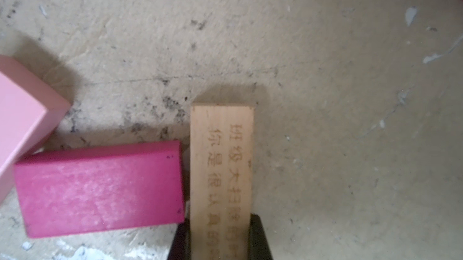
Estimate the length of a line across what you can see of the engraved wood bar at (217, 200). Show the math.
Real span ≈ 2.5 cm
Edge pixels: (189, 200), (251, 202)
Span in pixels = √((251 − 189)² + (202 − 200)²) = 62 px
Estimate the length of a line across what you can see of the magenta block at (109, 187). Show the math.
Real span ≈ 6.1 cm
Edge pixels: (18, 197), (182, 180)
Span in pixels = √((182 − 18)² + (197 − 180)²) = 165 px
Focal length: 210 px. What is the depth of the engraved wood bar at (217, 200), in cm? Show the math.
Distance from the camera = focal length × real span / span in pixels = 210 × 2.5 / 62 = 8.5 cm
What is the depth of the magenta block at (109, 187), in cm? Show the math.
Distance from the camera = focal length × real span / span in pixels = 210 × 6.1 / 165 = 7.8 cm
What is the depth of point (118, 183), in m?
0.080
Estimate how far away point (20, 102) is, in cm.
7.3
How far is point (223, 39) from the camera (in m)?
0.090
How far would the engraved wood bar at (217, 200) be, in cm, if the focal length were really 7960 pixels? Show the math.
Distance from the camera = focal length × real span / span in pixels = 7960 × 2.5 / 62 = 321.0 cm
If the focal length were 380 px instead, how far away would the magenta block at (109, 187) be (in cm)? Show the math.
Distance from the camera = focal length × real span / span in pixels = 380 × 6.1 / 165 = 14.0 cm
